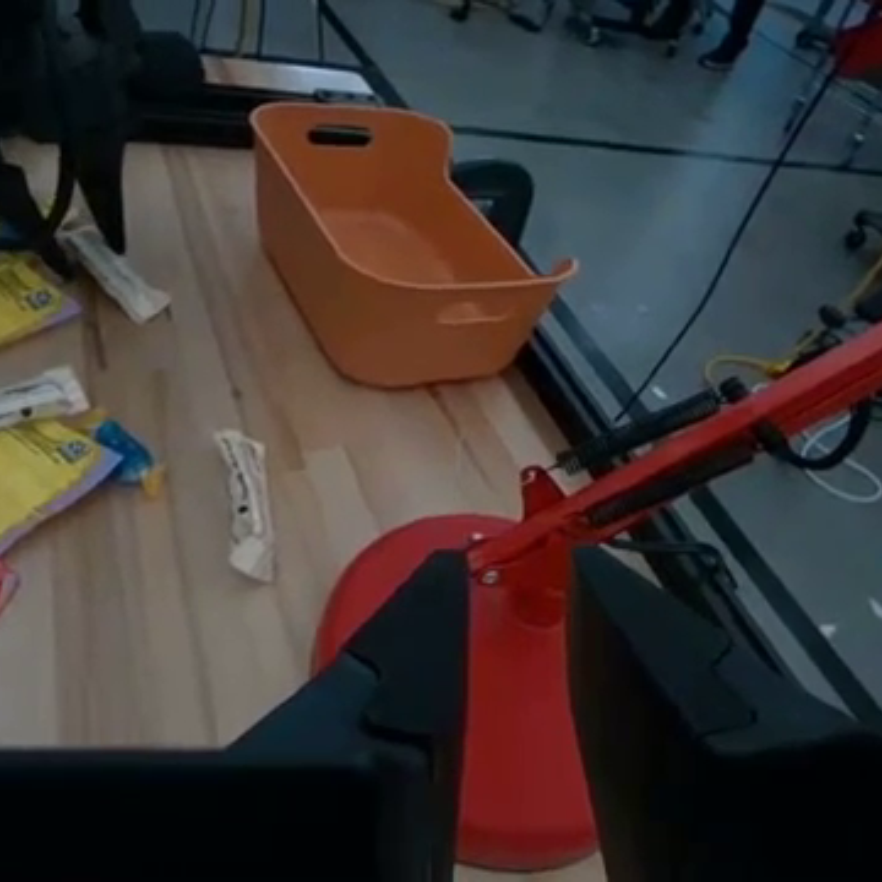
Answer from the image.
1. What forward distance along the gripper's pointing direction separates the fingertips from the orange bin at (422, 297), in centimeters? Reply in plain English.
The forward distance from the fingertips along the tool axis to the orange bin at (422, 297) is 29.8 cm.
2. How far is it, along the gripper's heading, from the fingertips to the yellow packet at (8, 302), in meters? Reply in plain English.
Counting only the direction the gripper points, the yellow packet at (8, 302) is ahead of the jaw tips by 0.312 m.
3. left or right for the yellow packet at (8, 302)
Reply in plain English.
The side of the gripper that the yellow packet at (8, 302) is on is the left.
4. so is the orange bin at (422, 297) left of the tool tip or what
yes
